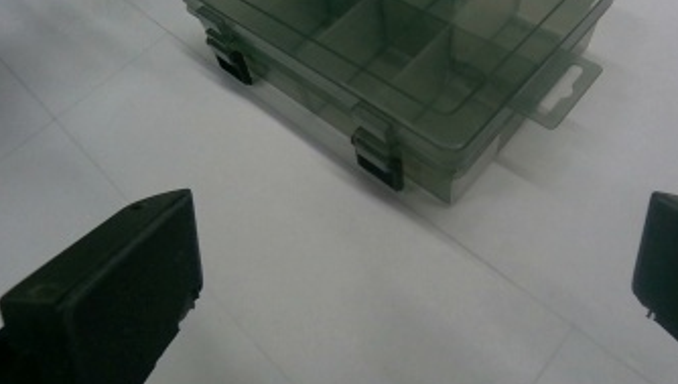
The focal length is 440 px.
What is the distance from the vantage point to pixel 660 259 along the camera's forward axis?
8.0 cm

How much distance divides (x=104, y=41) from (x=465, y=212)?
0.913 feet

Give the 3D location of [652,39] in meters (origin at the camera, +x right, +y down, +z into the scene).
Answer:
(0.174, -0.085, 0.228)

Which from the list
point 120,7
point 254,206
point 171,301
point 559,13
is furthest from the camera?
point 120,7

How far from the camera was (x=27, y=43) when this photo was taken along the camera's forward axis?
1.107 feet

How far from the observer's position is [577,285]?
0.179m

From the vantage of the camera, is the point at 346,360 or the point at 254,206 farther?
the point at 254,206

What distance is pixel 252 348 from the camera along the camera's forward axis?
198mm

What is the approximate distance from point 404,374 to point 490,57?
5.79 inches

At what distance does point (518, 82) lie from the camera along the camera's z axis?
0.175 metres

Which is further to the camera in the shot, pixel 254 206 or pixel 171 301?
pixel 254 206

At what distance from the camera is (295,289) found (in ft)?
0.676

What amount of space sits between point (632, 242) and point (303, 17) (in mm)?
214

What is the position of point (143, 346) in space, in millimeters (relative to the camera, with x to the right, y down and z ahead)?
(-31, 25, 73)

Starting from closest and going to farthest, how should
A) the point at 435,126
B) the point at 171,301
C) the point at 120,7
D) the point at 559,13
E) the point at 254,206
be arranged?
the point at 171,301, the point at 435,126, the point at 559,13, the point at 254,206, the point at 120,7

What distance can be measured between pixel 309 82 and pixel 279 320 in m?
0.110

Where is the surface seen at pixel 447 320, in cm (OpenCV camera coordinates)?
(4.6, 5.4, 18.4)

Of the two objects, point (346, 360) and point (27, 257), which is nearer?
point (346, 360)

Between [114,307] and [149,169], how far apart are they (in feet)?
0.681

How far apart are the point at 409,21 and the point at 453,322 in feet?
0.498

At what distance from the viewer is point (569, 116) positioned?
0.217 metres

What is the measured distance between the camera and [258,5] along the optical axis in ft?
0.797

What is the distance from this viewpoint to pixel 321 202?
224mm
